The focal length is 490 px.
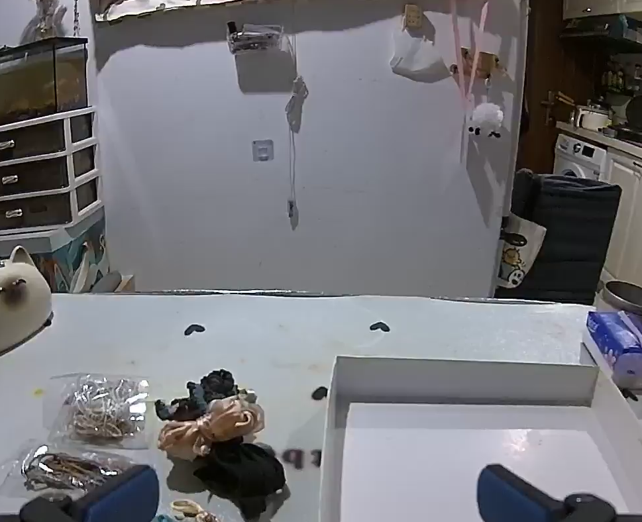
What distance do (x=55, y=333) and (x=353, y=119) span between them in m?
0.91

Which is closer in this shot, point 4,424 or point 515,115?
point 4,424

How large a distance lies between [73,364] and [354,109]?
3.118 feet

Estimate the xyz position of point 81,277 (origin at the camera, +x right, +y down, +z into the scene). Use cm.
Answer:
(-63.9, 2.6, 121.2)

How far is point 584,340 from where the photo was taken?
2.112ft

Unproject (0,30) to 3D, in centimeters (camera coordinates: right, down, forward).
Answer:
(-93.3, -74.0, 112.7)

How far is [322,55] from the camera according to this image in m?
1.20

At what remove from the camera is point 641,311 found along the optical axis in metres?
0.63

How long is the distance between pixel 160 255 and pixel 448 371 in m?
1.09

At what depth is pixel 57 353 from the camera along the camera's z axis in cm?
60.3

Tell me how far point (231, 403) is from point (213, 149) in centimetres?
101.3

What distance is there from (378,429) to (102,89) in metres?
1.21

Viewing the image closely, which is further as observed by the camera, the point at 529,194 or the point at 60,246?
the point at 529,194

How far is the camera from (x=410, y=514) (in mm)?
375

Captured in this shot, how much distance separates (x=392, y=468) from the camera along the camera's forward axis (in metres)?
0.43

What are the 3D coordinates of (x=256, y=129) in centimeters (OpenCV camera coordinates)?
(-16.9, -35.6, 128.3)

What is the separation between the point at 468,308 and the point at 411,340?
145mm

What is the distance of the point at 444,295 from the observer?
143.8 cm

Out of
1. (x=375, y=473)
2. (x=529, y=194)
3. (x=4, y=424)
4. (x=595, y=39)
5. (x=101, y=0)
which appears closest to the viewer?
(x=375, y=473)

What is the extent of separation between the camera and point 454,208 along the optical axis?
1.34 m

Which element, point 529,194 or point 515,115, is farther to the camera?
point 529,194

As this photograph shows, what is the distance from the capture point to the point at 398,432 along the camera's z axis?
0.47 m

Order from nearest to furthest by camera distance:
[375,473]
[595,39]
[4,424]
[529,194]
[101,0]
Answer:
[375,473] < [4,424] < [101,0] < [529,194] < [595,39]
